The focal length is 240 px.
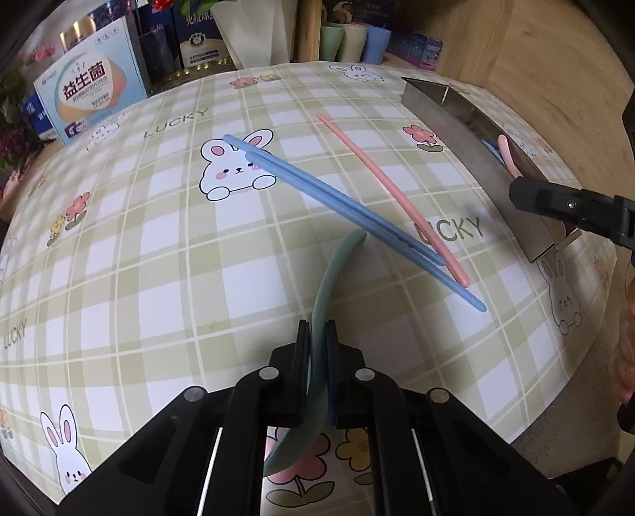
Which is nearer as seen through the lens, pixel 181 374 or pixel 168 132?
pixel 181 374

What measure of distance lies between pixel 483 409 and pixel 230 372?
0.531ft

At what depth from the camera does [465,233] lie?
0.567ft

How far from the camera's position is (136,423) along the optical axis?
0.315 ft

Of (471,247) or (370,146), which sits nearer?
(471,247)

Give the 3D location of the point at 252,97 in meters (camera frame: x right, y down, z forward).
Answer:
(-0.085, -0.222, 0.263)

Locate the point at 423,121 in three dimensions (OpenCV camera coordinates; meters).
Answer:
(0.139, -0.183, 0.253)

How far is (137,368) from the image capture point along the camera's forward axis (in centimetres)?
11.3

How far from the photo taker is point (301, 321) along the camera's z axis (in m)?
0.122

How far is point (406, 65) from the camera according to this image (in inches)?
18.97

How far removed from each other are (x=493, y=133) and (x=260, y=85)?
0.335 meters

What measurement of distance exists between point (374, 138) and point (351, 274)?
0.158 metres

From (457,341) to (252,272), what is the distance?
13.9cm

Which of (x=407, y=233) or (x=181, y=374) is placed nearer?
(x=181, y=374)

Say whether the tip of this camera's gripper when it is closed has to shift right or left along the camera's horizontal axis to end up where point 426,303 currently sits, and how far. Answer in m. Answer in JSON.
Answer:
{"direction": "right", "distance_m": 0.071}

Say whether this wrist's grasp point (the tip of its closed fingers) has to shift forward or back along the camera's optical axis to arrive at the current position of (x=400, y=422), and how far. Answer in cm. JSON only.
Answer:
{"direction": "back", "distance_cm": 7.5}

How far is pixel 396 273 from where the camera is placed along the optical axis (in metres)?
0.153

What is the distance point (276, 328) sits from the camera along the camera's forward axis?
0.133m

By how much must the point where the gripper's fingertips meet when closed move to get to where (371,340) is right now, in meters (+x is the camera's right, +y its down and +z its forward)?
(0.032, 0.009, 0.002)

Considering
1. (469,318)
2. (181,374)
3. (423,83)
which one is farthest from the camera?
(423,83)

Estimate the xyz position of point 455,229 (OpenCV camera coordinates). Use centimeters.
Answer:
(11.3, -2.8, 17.4)

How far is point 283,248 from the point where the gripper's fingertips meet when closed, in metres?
0.056

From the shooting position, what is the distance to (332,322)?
0.385 feet

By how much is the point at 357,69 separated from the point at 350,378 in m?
0.492

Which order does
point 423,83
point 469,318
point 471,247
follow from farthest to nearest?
point 423,83
point 471,247
point 469,318

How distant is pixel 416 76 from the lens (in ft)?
1.226

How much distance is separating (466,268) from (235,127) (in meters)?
0.258
